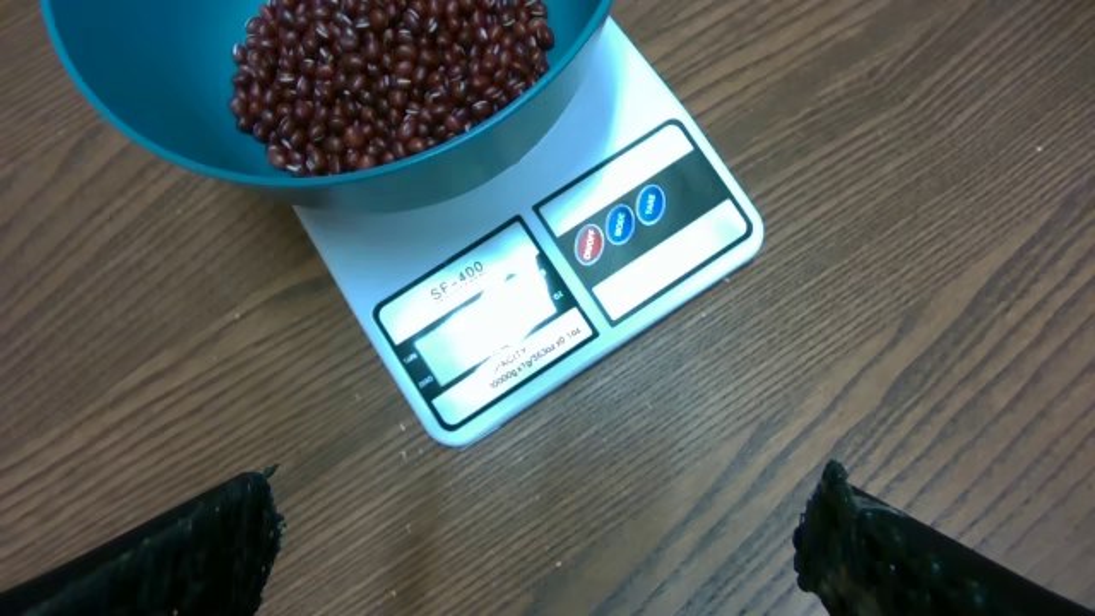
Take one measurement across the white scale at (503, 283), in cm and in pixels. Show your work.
Real size: about 15.1 cm
Opposite edges: (369, 336), (699, 130)
Size in pixels = sqrt((699 - 369)^2 + (336 - 130)^2) = 389 px
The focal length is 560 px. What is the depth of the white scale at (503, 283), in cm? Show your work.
Depth = focal length * real size / size in pixels = 560 * 15.1 / 389 = 21.7 cm
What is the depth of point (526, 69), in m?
0.19
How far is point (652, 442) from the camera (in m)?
0.21
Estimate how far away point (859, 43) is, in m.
0.24
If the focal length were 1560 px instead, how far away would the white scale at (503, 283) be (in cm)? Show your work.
Depth = focal length * real size / size in pixels = 1560 * 15.1 / 389 = 60.6 cm
